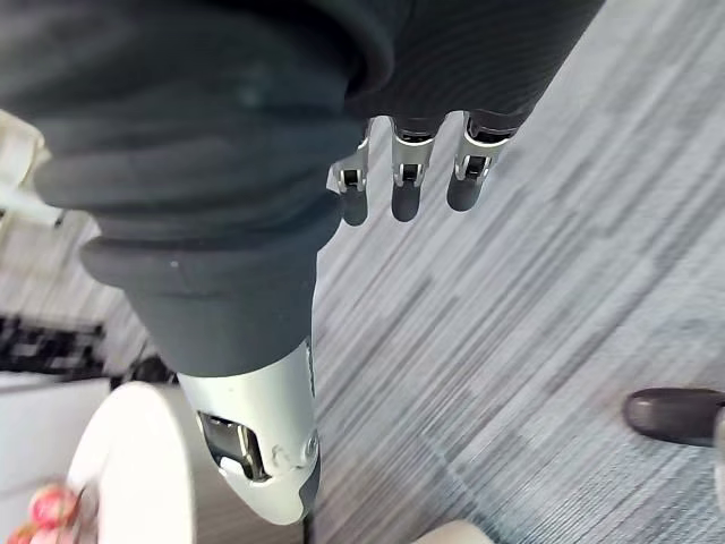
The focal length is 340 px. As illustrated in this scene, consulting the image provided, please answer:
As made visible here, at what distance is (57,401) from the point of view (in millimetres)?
1343

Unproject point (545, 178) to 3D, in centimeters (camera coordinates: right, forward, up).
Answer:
(34.2, 60.9, 19.0)

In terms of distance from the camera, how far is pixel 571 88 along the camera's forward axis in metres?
0.617

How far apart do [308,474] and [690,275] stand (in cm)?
61.4

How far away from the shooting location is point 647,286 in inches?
19.48

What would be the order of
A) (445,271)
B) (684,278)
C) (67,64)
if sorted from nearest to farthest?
(67,64) < (684,278) < (445,271)

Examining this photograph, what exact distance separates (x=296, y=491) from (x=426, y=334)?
23.60 inches

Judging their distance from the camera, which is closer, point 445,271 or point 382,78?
point 382,78

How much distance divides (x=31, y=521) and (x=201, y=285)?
1.025m

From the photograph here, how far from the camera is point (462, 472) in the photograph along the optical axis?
56.7 centimetres

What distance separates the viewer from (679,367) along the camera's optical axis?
457 millimetres

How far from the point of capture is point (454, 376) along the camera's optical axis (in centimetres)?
61.5

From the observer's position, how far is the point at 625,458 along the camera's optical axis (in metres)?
0.467

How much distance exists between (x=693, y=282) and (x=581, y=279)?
0.132m

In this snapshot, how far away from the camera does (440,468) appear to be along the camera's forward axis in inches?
23.07

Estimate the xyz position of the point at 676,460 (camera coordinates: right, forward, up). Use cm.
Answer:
(42.1, 43.6, -22.8)

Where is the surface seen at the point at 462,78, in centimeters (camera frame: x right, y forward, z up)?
(1.9, 6.0, 3.6)

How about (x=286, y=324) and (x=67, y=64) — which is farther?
(x=286, y=324)

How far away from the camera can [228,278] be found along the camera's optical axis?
0.179 ft

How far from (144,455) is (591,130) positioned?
97.1 centimetres

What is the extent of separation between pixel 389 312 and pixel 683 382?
465 millimetres

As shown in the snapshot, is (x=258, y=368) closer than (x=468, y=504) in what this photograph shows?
Yes

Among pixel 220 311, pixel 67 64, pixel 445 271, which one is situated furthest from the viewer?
pixel 445 271
